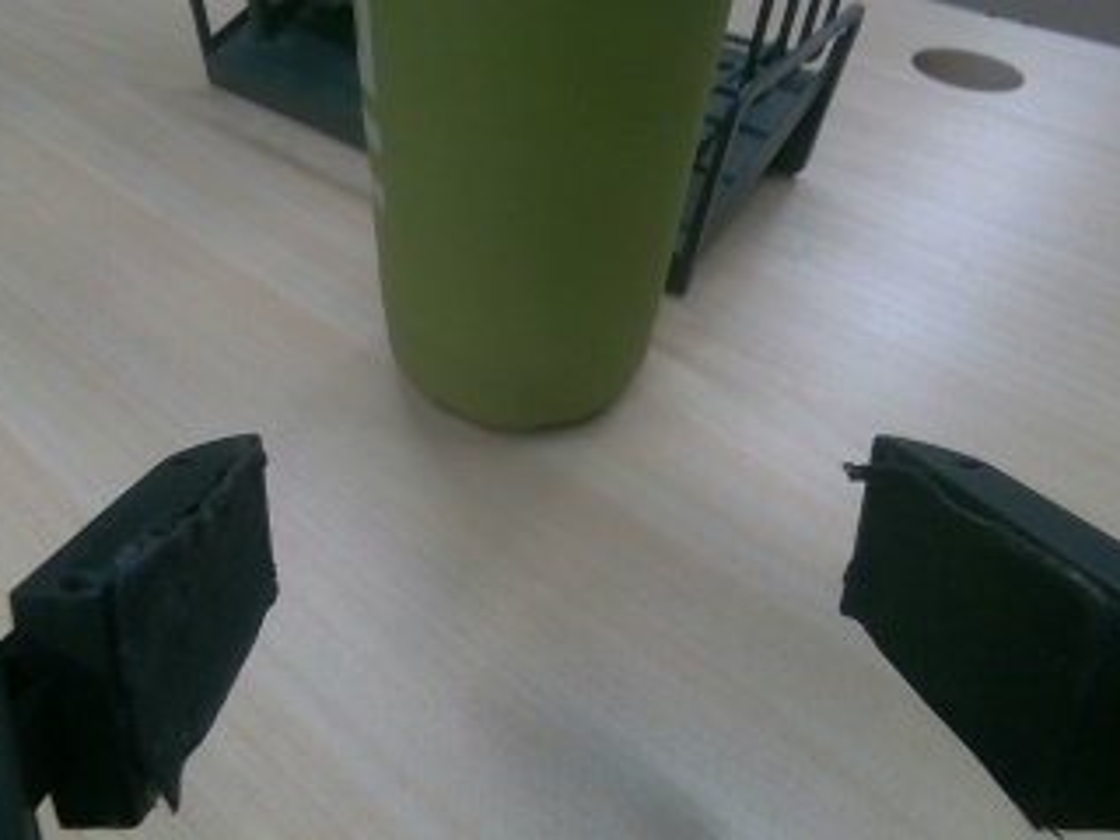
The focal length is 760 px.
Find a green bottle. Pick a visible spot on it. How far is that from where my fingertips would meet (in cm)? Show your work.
Where the fingertips would meet: at (552, 464), depth ~ 11.2 cm
Green bottle: at (537, 99), depth ~ 12.9 cm
Ahead = object depth - fingertip depth = 12.9 - 11.2 = 1.7 cm
Right of the fingertips ~ -0.1 cm
Down from the fingertips ~ -6.1 cm
Distance = sqrt(ahead**2 + right**2 + down**2) = sqrt(1.7**2 + (-0.1)**2 + (-6.1)**2) = 6.3 cm
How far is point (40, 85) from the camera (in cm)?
32.1
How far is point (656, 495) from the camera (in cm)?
18.1
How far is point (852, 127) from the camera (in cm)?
31.6
